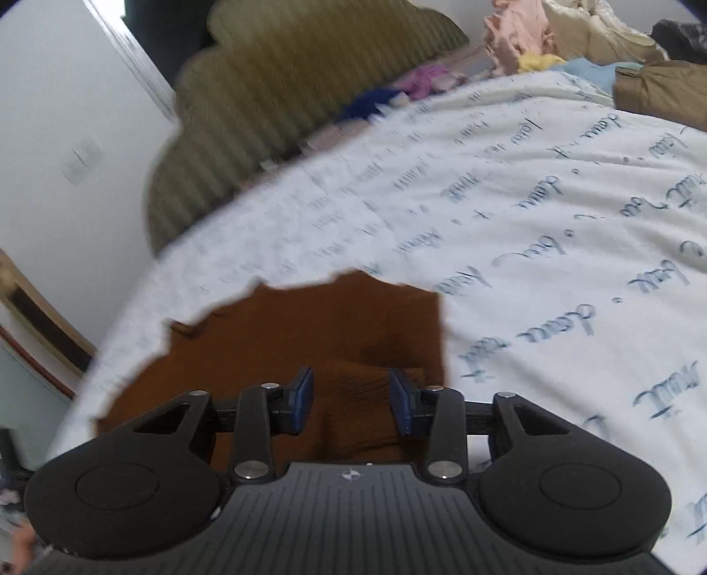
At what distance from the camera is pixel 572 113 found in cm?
26.7

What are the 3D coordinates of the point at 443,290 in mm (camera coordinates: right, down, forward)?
(65, -4, 226)

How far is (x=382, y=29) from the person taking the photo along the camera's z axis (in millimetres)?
1260

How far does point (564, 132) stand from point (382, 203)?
223mm

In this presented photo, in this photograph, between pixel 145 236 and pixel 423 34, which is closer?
pixel 145 236

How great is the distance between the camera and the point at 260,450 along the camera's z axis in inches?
2.49

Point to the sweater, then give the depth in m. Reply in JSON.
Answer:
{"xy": [309, 335], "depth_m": 0.262}

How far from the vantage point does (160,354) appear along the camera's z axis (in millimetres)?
380

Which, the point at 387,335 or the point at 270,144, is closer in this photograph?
the point at 387,335

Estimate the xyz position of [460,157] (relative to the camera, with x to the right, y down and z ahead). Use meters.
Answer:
(0.124, -0.157, 0.338)

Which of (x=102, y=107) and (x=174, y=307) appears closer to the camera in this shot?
(x=174, y=307)

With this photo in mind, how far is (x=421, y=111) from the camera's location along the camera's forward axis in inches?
19.92

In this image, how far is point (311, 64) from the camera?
3.776 ft

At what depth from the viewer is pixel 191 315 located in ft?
1.371

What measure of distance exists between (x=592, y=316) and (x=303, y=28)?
1.520m

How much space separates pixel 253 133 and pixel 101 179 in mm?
618

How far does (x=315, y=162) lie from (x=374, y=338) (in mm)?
420

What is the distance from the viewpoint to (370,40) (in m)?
1.247
